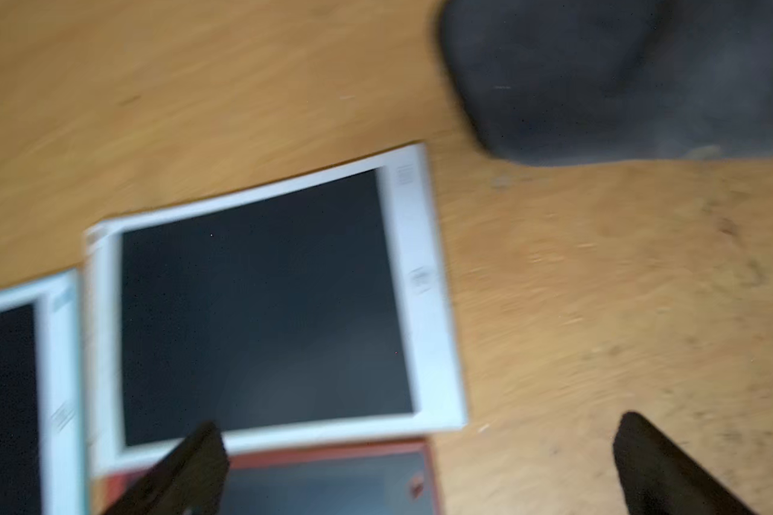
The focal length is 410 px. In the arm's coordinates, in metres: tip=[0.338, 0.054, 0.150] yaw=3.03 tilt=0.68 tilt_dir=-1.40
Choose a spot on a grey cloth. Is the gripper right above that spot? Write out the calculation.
Grey cloth: at (670, 25)
Spot straight below the gripper: (459, 354)
Error right in the image ≈ 0.111 m
Error up in the image ≈ 0.156 m
Image right, in the arm's axes = (cos(yaw), sin(yaw)) = (cos(3.03), sin(3.03)) = (-0.994, 0.111)
Image up, in the arm's axes = (-sin(yaw), cos(yaw)) = (-0.111, -0.994)
Move = error right × image right + error up × image up = 0.111 × (-0.994, 0.111) + 0.156 × (-0.111, -0.994) = (-0.128, -0.143) m
New position = tip + move = (0.338, 0.054) + (-0.128, -0.143) = (0.210, -0.089) m
Length of the move = √((-0.128)² + (-0.143)²) = 0.192 m
Lined up (within 0.02 m)? 0.192 ≥ 0.02, so no
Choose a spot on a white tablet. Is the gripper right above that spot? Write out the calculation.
White tablet: at (262, 306)
Spot straight below the gripper: (459, 354)
Error right in the image ≈ -0.123 m
Error up in the image ≈ 0.023 m
Image right, in the arm's axes = (cos(yaw), sin(yaw)) = (cos(3.03), sin(3.03)) = (-0.994, 0.111)
Image up, in the arm's axes = (-sin(yaw), cos(yaw)) = (-0.111, -0.994)
Move = error right × image right + error up × image up = -0.123 × (-0.994, 0.111) + 0.023 × (-0.111, -0.994) = (0.120, -0.037) m
New position = tip + move = (0.338, 0.054) + (0.120, -0.037) = (0.458, 0.017) m
Length of the move = √(0.120² + (-0.037)²) = 0.126 m
Lined up (within 0.02 m)? 0.126 ≥ 0.02, so no
